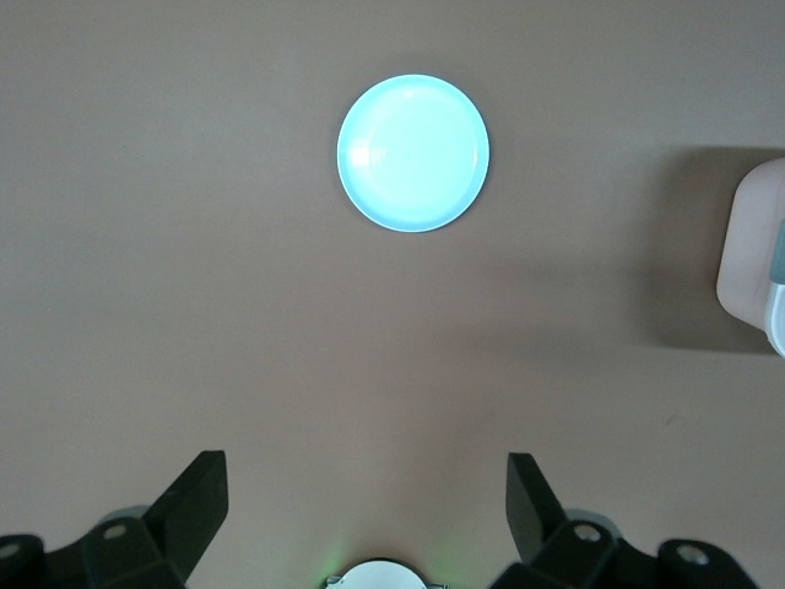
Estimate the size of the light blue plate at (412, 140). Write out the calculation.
Real size: about 18.5 cm
Opposite edges: (413, 75), (413, 231)
Size in the image = 231 - 75 = 156 px
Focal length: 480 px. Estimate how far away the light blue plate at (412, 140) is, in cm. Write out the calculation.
Distance from the camera = focal length * real size / size in the image = 480 * 18.5 / 156 = 56.9 cm
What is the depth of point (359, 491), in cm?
70.2
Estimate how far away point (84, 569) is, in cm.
9.7
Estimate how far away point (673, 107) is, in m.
0.569
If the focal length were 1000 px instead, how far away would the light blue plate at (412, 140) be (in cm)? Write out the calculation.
Distance from the camera = focal length * real size / size in the image = 1000 * 18.5 / 156 = 118.6 cm
